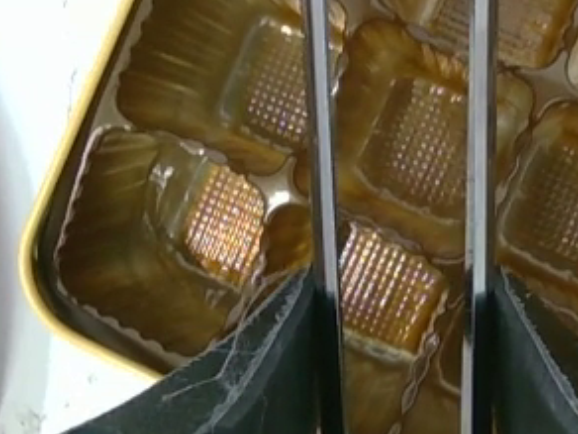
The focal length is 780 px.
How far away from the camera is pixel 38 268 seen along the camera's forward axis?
0.178 meters

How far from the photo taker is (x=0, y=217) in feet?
0.788

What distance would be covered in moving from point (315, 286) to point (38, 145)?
0.134 meters

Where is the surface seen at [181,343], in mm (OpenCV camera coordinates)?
(-23, 28, 179)

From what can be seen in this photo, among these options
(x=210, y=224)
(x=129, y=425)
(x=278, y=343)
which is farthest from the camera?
(x=210, y=224)

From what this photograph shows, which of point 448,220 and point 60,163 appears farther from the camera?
point 448,220

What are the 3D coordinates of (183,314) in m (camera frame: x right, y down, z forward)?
(-0.025, 0.023, 0.196)

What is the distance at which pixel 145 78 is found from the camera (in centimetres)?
18.0

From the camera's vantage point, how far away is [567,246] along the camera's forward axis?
0.196 metres

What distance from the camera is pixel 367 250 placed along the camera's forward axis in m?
0.210

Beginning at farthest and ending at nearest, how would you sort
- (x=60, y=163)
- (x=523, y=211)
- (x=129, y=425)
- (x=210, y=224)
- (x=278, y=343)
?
(x=210, y=224) > (x=523, y=211) > (x=60, y=163) > (x=278, y=343) > (x=129, y=425)

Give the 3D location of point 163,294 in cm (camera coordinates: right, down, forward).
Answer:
(-3.1, 1.9, 20.4)

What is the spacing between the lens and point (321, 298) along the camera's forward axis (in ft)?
0.428

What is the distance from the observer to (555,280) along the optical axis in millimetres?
197

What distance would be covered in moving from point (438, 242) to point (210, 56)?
2.98 inches

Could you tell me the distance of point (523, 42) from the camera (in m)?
0.195

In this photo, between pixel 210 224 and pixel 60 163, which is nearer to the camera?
pixel 60 163

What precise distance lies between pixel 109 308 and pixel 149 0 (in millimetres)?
69

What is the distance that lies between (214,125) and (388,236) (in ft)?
0.179

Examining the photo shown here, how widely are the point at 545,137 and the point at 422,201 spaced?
0.036 meters

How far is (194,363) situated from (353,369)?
10.7 cm

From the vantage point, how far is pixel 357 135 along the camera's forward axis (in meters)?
0.205

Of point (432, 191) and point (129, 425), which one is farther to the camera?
point (432, 191)
